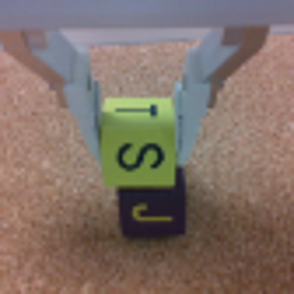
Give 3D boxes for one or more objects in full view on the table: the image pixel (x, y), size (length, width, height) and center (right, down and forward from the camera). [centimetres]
1. dark purple letter block: [145, 211]; [3.5, 2.1, 3.6]; [0.4, 3.5, 20.3] cm

